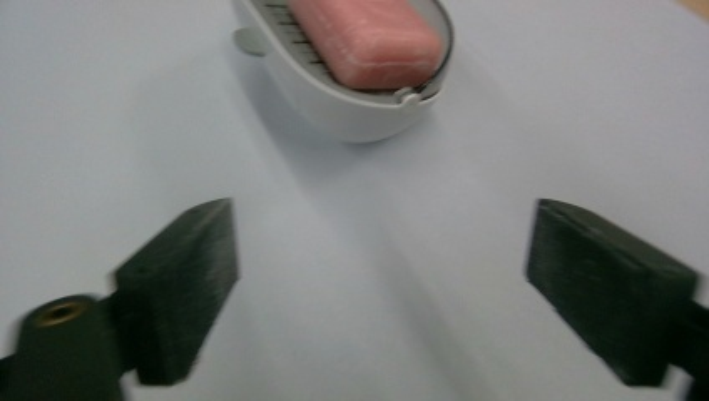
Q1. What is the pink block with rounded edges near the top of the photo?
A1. It is a bar of soap.

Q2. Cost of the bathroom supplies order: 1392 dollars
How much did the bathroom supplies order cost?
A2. The bathroom supplies order cost 1392 dollars.

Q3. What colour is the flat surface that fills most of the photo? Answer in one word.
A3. White

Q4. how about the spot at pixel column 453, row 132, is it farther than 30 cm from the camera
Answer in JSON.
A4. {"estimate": false}

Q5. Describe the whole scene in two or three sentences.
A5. A pink bar of soap sits in a white and grey soap dish near the top of the photo, on a plain white surface. Two dark gripper fingers reach in from the lower left and lower right, with nothing held between them.

